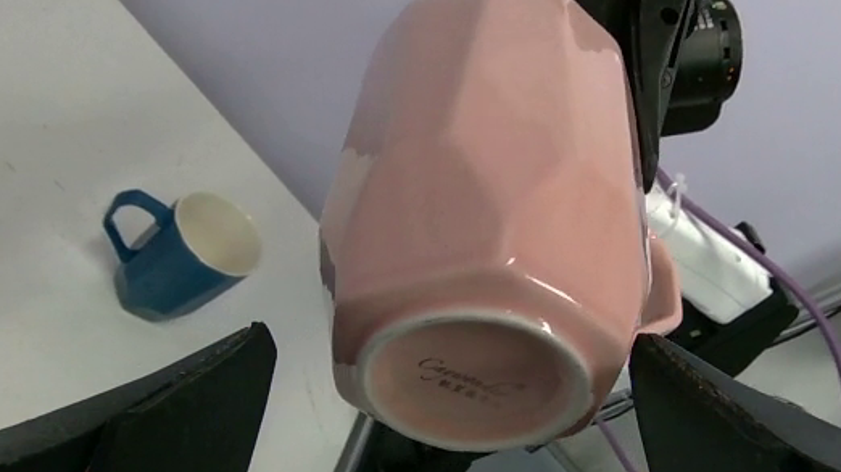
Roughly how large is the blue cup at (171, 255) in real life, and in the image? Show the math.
Actual span ≈ 11.4 cm
Edge pixels: (118, 255), (260, 255)
Apparent span = 260 - 118 = 142 px
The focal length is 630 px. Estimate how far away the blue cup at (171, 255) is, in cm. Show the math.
Distance = focal length × actual span / apparent span = 630 × 11.4 / 142 = 50.6 cm
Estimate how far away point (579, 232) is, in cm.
11.7
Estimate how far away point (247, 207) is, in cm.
73.9
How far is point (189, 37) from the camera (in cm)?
78.6
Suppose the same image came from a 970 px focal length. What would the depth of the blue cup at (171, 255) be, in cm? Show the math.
Distance = focal length × actual span / apparent span = 970 × 11.4 / 142 = 77.9 cm
